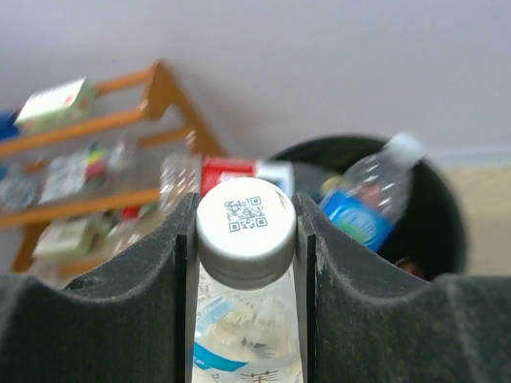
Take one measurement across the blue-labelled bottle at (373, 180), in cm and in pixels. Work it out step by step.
Physical span: about 5.8 cm
Edges: (353, 166), (407, 205)
Apparent span = sqrt((407 - 353)^2 + (205 - 166)^2) = 67 px
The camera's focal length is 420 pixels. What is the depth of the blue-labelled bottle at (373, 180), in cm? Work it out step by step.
Depth = focal length * physical span / apparent span = 420 * 5.8 / 67 = 36.4 cm
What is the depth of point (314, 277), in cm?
9.5
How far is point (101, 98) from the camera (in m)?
0.655
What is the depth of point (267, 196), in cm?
12.6
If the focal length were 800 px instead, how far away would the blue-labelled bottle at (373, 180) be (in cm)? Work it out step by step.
Depth = focal length * physical span / apparent span = 800 * 5.8 / 67 = 69.3 cm
